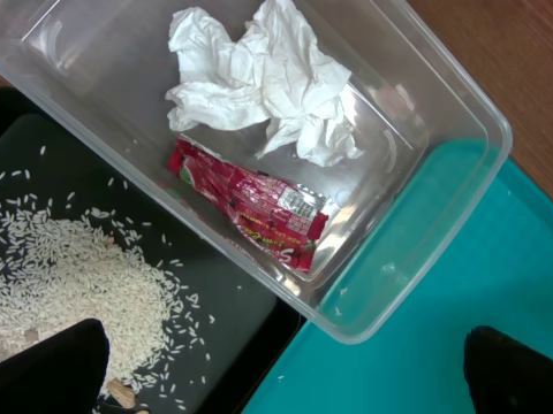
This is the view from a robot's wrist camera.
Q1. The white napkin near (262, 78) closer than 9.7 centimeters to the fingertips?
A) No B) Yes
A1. A) No

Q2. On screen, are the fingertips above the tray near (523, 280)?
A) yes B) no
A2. B) no

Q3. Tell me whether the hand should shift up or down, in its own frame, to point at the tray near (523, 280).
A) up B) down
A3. B) down

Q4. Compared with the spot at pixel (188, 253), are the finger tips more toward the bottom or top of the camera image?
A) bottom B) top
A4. A) bottom

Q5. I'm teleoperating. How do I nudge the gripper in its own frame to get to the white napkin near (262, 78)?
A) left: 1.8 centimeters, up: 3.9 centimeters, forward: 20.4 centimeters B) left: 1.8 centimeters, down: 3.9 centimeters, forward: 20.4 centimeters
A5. A) left: 1.8 centimeters, up: 3.9 centimeters, forward: 20.4 centimeters

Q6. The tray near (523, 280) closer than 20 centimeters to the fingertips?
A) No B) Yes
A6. A) No

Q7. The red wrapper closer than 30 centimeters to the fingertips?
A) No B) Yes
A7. B) Yes

